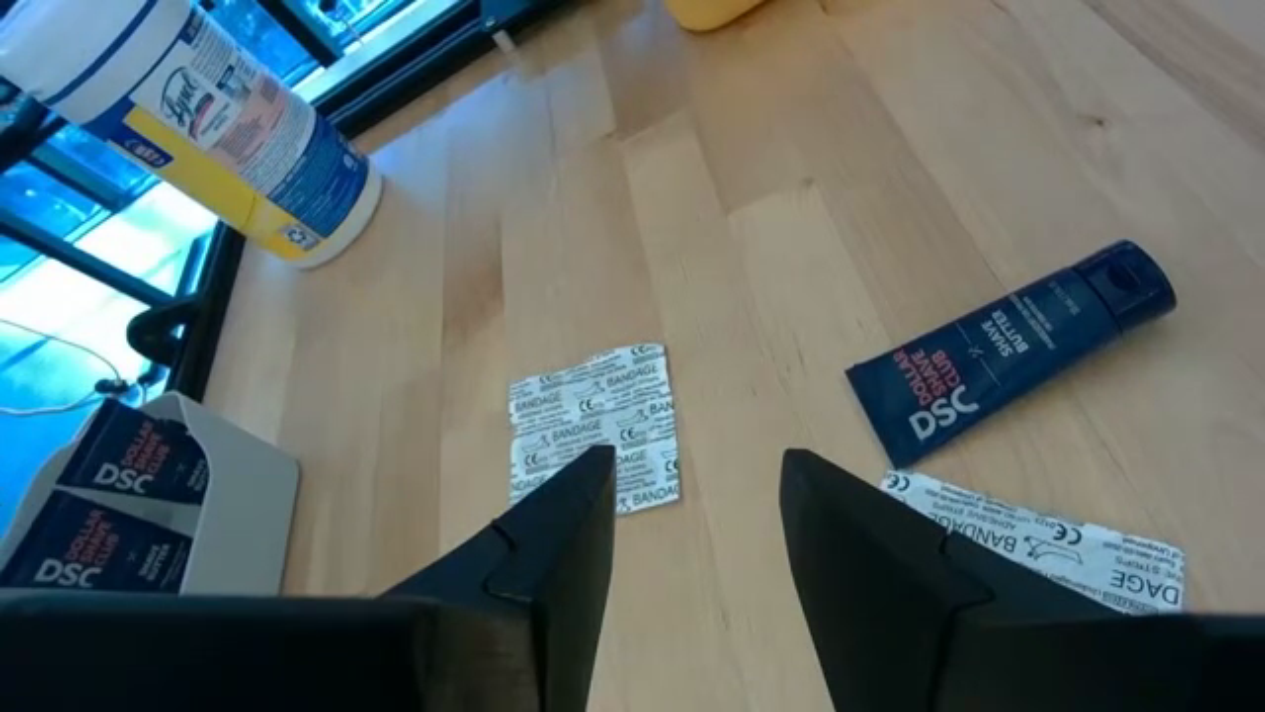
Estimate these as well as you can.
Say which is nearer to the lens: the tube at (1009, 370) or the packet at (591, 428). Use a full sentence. Comparing the tube at (1009, 370) with the packet at (591, 428), the nearer to the camera is the tube.
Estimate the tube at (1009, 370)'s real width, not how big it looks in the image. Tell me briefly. The tube at (1009, 370) is roughly 3.3 cm across.
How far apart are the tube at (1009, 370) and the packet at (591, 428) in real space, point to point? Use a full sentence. The distance of the tube at (1009, 370) from the packet at (591, 428) is about 17.8 cm.
